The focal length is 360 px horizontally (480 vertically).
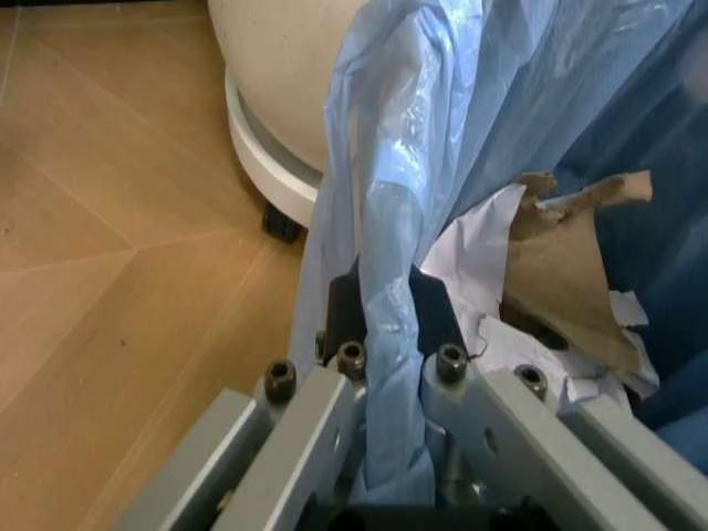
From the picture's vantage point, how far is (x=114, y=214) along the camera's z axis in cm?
51.2

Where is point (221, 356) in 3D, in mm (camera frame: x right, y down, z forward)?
(-163, 84, 454)

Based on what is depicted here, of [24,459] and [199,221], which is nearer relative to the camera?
[24,459]

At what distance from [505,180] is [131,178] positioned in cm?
54.3

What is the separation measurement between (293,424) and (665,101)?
0.670 ft

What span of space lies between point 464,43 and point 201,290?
44.7 centimetres

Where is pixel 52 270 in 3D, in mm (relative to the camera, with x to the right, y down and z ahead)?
(-389, 3, 464)

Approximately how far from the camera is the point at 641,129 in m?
0.179

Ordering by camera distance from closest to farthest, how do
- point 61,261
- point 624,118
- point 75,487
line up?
point 624,118, point 75,487, point 61,261

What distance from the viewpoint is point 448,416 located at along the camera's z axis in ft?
0.288

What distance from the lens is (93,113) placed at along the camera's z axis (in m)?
0.581

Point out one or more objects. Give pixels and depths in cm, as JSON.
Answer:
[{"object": "brown wrapper", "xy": [564, 267], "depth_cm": 20.5}]

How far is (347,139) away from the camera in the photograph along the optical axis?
130mm

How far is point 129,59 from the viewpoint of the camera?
64.4 centimetres

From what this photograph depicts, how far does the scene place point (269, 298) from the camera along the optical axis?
1.623 feet

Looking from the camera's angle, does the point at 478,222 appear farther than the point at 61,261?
No

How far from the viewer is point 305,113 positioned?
35.5cm

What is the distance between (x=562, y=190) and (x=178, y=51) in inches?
27.52
